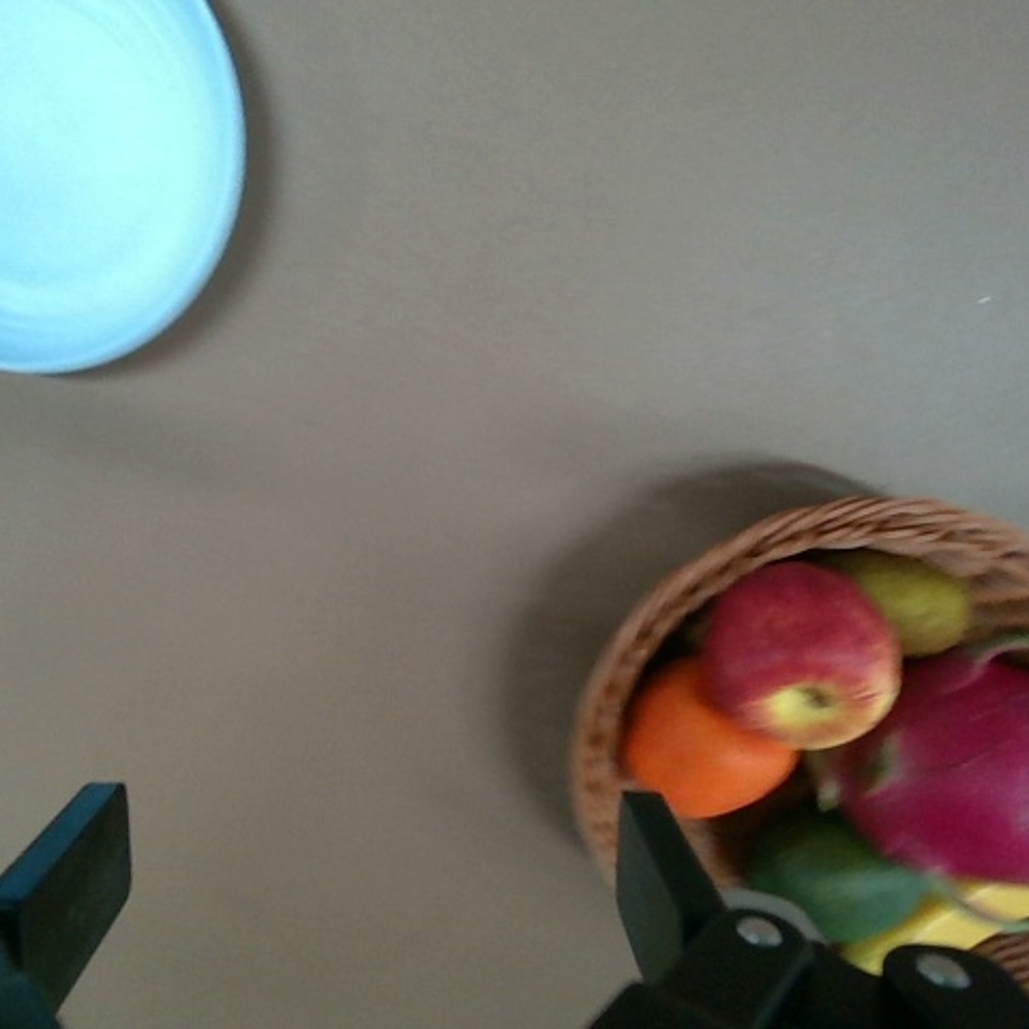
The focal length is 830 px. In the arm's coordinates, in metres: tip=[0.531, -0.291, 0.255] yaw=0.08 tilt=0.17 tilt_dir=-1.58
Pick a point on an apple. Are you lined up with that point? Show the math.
Apple: pixel (798, 650)
Spot straight below the gripper: (413, 515)
Offset right in the picture ≈ 0.148 m
Offset up in the picture ≈ -0.027 m
Picture right, in the arm's axes = (cos(yaw), sin(yaw)) = (cos(0.08), sin(0.08)) = (0.997, 0.080)
Picture up, in the arm's axes = (-sin(yaw), cos(yaw)) = (-0.080, 0.997)
Move = offset right × picture right + offset up × picture up = 0.148 × (0.997, 0.080) + (-0.027) × (-0.080, 0.997) = (0.150, -0.015) m
Goal = tip + move = (0.531, -0.291) + (0.150, -0.015) = (0.681, -0.306) m
Length of the move = √(0.150² + (-0.015)²) = 0.151 m
Lined up (within 0.02 m)? 0.151 ≥ 0.02, so no
